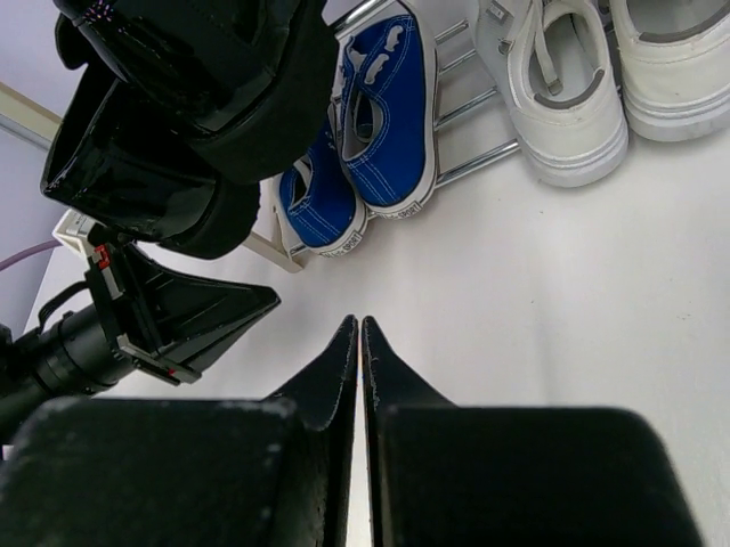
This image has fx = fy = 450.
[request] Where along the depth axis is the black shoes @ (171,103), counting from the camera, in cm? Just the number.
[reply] 18.9
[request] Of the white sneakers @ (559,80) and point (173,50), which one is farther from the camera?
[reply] white sneakers @ (559,80)
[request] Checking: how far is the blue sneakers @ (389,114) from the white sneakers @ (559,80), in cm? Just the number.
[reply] 12.7
